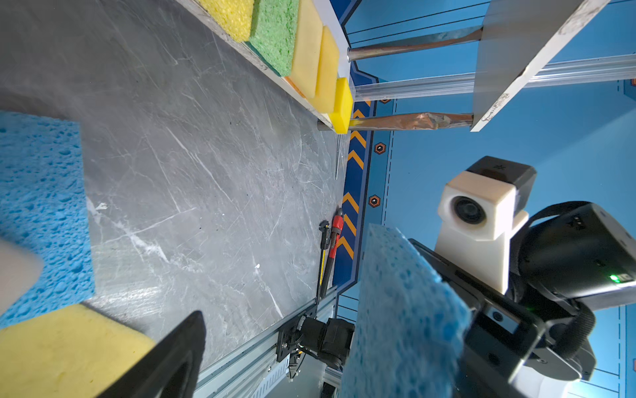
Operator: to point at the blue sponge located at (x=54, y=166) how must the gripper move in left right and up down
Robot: 17.1 centimetres left; 3.6 centimetres up
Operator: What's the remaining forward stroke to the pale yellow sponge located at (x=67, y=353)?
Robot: 4.0 centimetres
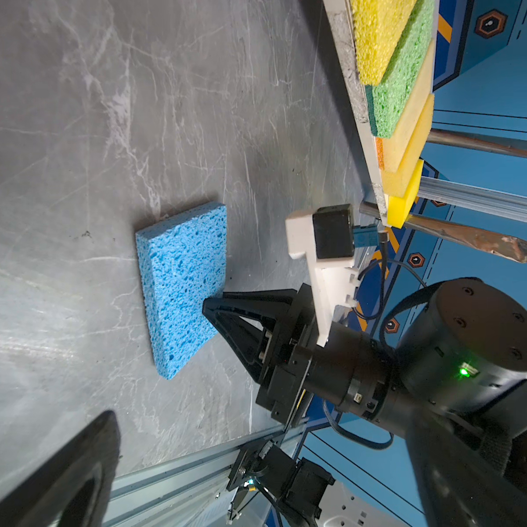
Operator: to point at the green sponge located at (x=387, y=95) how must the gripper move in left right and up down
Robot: 10.9 centimetres right; 9.1 centimetres up
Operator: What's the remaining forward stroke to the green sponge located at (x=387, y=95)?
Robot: 22.1 centimetres
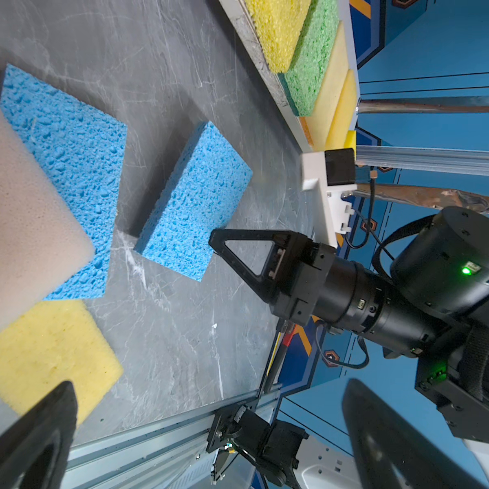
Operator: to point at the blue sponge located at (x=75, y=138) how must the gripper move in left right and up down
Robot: 8.4 centimetres left; 6.3 centimetres up
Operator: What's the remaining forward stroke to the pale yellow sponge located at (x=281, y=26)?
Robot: 21.0 centimetres
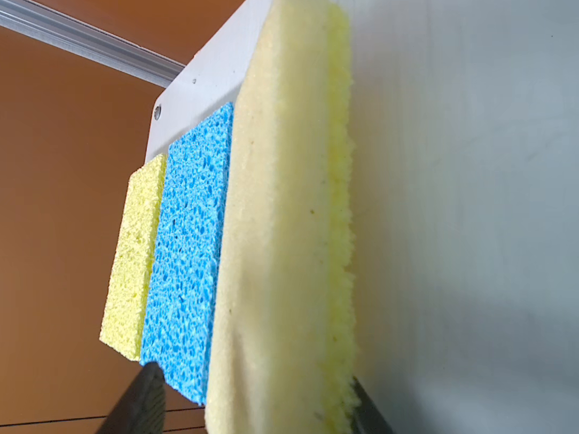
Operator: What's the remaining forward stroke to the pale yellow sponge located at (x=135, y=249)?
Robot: 13.8 centimetres
